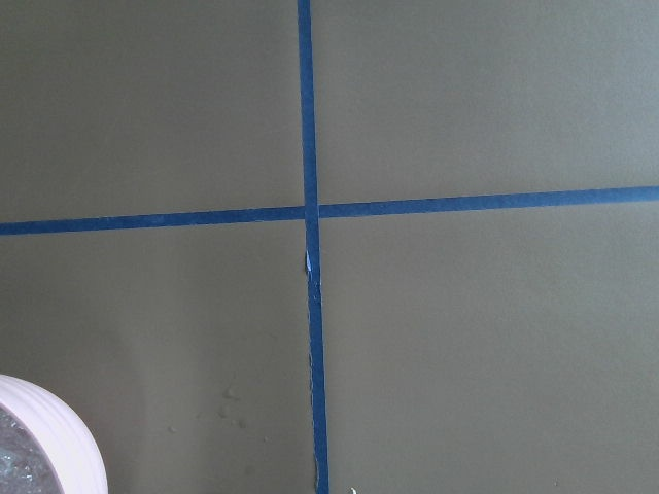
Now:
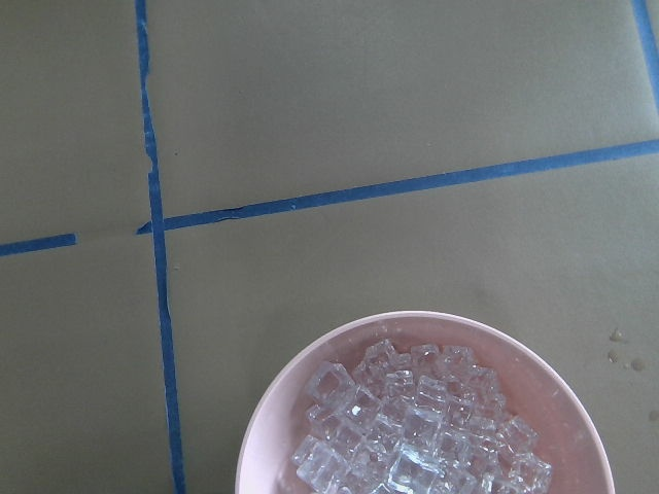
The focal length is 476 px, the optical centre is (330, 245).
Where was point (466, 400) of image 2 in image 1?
hidden
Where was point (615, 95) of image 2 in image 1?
[266, 157]
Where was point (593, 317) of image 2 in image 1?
[211, 373]
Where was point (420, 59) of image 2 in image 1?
[92, 98]
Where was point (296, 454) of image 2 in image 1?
out of view
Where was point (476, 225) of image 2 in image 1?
[120, 272]
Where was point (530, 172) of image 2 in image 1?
[177, 226]
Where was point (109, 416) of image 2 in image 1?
out of view
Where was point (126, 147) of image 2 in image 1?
out of view
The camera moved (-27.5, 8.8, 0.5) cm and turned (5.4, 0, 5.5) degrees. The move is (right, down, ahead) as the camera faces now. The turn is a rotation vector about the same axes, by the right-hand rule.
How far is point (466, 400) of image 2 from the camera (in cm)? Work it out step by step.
Match in image 1: hidden, so can't triangulate
Estimated depth ≈ 31.6 cm
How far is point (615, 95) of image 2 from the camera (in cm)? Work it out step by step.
Match in image 1: (266, 157)
Lens distortion: small
Corrected for the turn = (266, 157) rotated by (-5.4, 0, -5.5) degrees = (261, 209)
Shift in x = 261 - 615 = -354 px
Pixels from centre = 261 - 330 = -69 px
Depth = (focal length * move right - pixels from centre * move ahead) / shift = (476 * (-27.5) - (-69) * 0.5) / (-354) = (-13090 - (-34.5)) / (-354) = -13055.5 / (-354) = 36.9 cm
